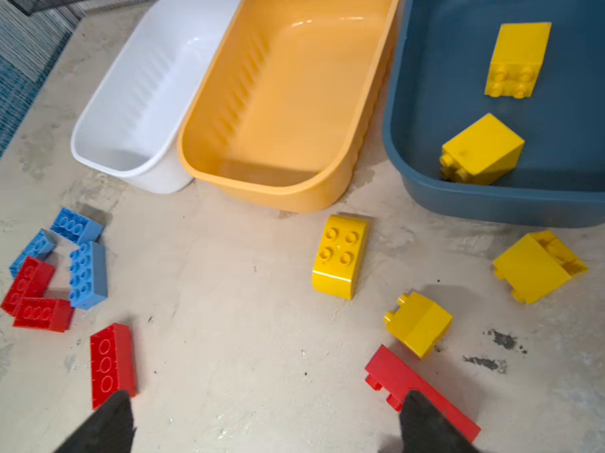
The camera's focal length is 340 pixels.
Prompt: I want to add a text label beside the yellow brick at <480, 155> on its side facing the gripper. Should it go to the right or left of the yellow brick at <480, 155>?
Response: left

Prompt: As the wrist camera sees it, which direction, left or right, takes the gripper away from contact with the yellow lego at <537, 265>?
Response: left

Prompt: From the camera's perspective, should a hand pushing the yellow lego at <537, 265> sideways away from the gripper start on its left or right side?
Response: left

